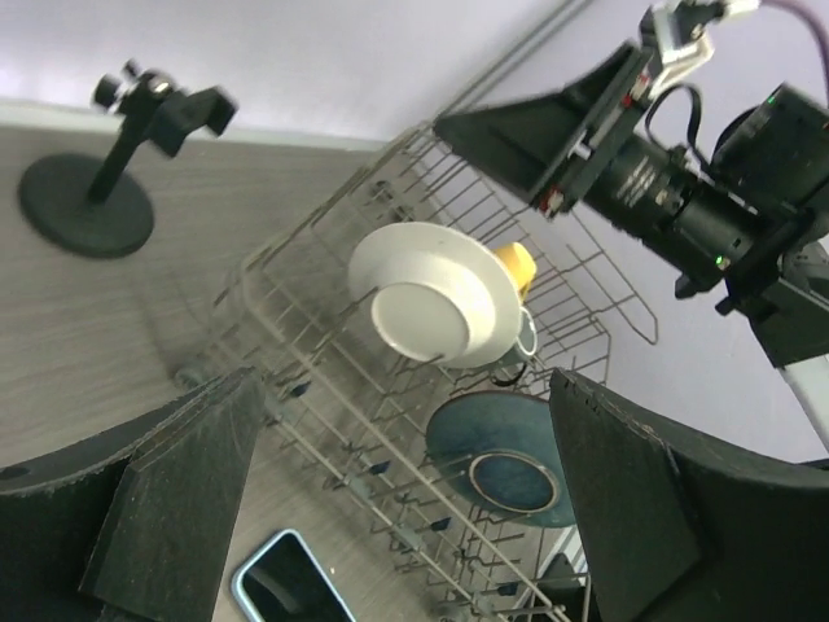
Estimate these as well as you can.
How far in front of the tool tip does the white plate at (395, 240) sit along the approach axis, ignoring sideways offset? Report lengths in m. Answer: approximately 0.317 m
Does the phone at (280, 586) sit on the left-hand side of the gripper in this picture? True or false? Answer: true
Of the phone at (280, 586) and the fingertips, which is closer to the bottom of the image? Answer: the phone at (280, 586)
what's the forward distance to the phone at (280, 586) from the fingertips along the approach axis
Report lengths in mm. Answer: approximately 20 mm
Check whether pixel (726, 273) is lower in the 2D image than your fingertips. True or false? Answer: false
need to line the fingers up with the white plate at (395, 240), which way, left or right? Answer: left
